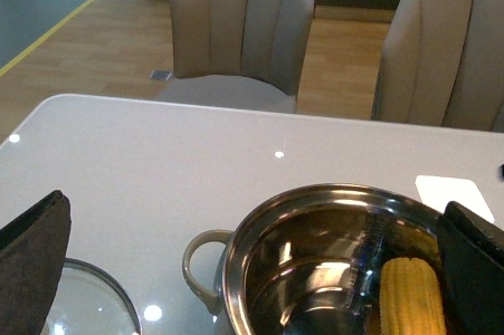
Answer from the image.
offset from gripper axis to the pot near <293, 299> (mm; positive means right and up) = [+69, -292]
TCP to the pot near <293, 299> along tool axis (mm) = 202
